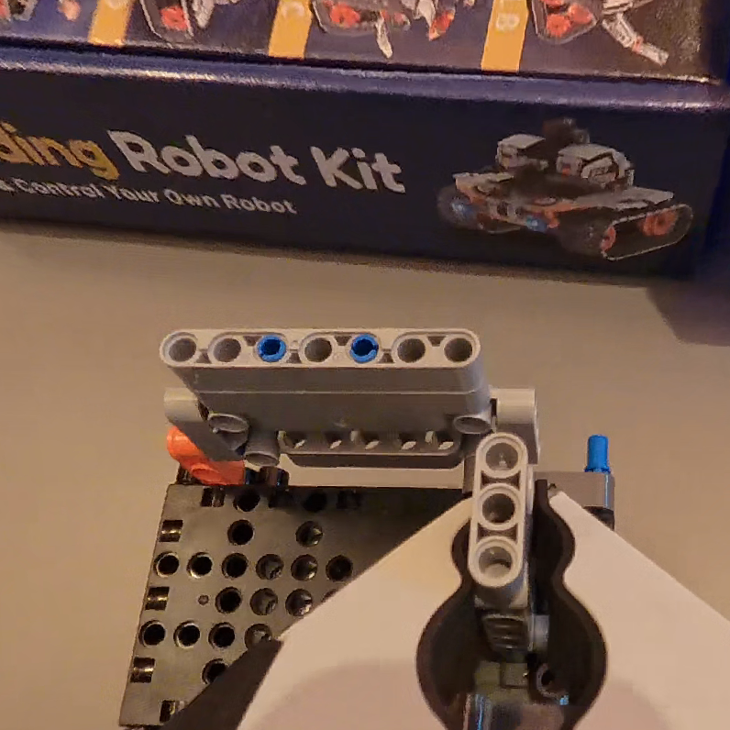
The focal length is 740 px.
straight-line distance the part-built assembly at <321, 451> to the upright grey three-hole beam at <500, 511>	0.053 m
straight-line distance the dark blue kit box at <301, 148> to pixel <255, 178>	0.019 m
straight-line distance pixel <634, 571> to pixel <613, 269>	0.125 m
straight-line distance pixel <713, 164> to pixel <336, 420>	0.099 m
